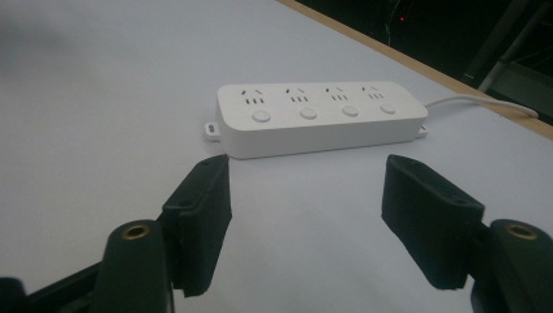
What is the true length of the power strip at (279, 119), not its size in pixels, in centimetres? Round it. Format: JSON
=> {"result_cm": 21}
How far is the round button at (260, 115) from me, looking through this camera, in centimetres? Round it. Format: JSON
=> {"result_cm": 23}
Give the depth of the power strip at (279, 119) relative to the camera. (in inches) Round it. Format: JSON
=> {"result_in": 9}
